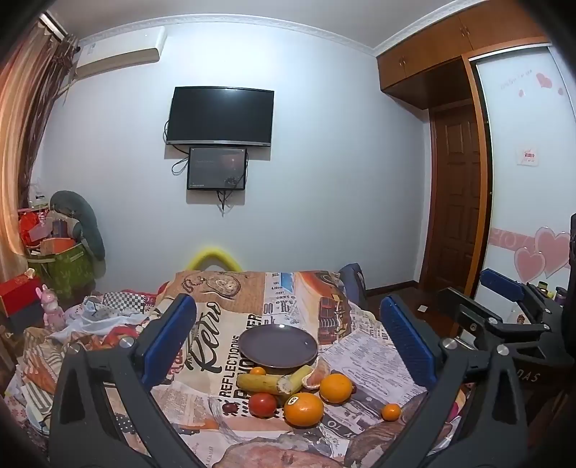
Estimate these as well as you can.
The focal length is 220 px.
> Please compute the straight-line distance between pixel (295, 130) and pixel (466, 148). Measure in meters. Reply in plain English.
Around 1.63 m.
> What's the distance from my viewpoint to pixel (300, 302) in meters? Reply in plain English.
Approximately 0.72 m.
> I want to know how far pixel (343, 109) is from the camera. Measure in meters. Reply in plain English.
Estimated at 1.63 m.
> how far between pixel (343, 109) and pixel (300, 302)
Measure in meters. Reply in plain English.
About 1.63 m.
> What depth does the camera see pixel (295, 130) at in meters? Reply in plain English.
I'd estimate 1.54 m.
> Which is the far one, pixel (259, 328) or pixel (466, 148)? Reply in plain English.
Pixel (466, 148) lies farther out.
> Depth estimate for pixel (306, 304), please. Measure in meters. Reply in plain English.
About 0.71 m from the camera.
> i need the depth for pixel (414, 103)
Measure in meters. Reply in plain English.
It's 1.78 m away.
